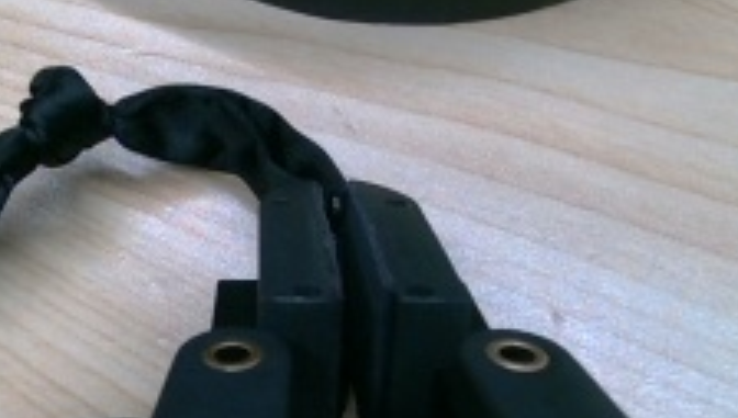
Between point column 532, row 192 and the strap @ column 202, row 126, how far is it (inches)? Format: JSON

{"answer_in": 2.2}

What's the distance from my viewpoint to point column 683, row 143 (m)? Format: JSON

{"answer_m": 0.132}

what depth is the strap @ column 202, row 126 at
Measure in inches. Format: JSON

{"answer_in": 4.0}

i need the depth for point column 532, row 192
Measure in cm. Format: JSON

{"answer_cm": 12.5}

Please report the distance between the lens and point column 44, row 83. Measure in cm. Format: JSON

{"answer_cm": 9.4}

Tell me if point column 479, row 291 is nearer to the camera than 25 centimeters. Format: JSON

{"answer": true}

